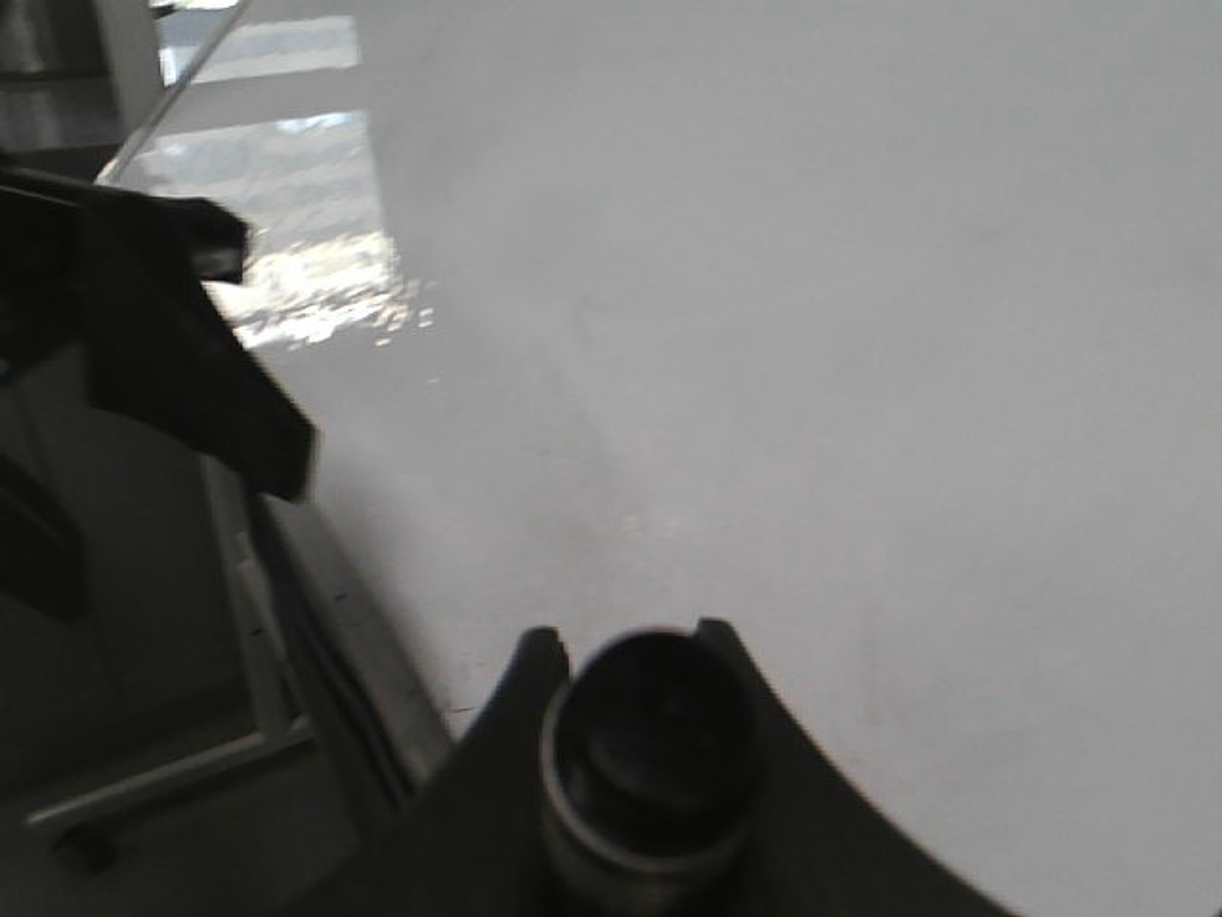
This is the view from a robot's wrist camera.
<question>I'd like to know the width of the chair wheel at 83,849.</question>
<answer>approximately 2.6 in</answer>
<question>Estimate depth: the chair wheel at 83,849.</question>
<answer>approximately 43.7 in</answer>
